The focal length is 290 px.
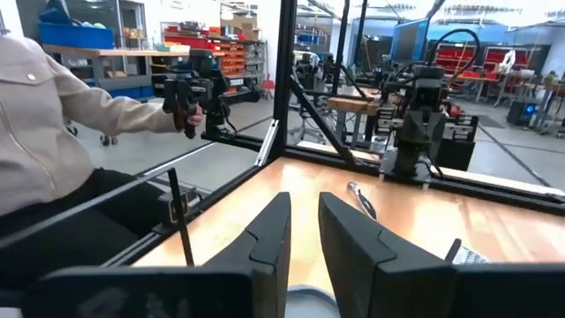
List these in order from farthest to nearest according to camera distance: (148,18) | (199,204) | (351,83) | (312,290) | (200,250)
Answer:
(148,18)
(351,83)
(199,204)
(200,250)
(312,290)

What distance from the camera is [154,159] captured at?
2717 millimetres

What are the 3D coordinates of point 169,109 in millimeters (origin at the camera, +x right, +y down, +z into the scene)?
(-305, -130, 780)

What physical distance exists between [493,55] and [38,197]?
6.340 metres

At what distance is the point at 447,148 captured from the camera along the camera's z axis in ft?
6.882

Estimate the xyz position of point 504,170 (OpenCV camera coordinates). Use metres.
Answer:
(2.442, 0.146, 3.114)

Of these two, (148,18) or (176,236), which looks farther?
(148,18)

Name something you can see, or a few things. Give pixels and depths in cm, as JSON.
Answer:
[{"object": "person", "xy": [44, 132], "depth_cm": 69.8}]

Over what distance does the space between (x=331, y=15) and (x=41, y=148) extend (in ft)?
15.380

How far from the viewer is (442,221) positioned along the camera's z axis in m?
0.577

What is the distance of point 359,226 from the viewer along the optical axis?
7.5 cm

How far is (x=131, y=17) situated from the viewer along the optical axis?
414.5 centimetres

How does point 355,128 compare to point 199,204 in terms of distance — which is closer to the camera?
point 199,204

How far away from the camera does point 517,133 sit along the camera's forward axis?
456.1 cm

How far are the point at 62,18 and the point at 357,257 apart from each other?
377.4 centimetres

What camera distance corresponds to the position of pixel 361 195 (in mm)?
632

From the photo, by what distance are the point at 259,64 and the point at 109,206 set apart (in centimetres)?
481.8

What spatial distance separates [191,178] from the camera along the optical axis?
93.70 inches
